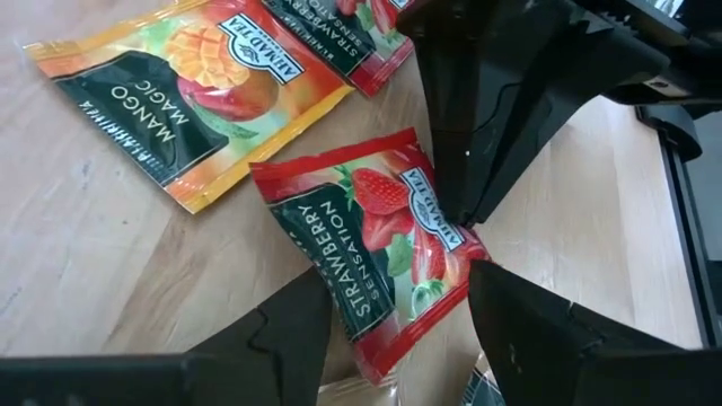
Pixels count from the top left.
- What's the straight distance from the surface at (685, 135) over to the bench at (79, 271) in mm? Roughly is fine. Use a full sentence.
- The surface at (685, 135) and the bench at (79, 271) sit about 317 millimeters from each other.
- Ranking the surface at (54, 98) and the surface at (685, 135) by distance from the camera, which comes out farther? Use a full sentence.
- Given the surface at (54, 98) and the surface at (685, 135), the farther one from the lens is the surface at (685, 135).
- Checking: how far is the bench at (79, 271) from my camera right now in mm? Roughly is fine. Use a full sentence.
- From the lens, the bench at (79, 271) is about 89 millimeters away.
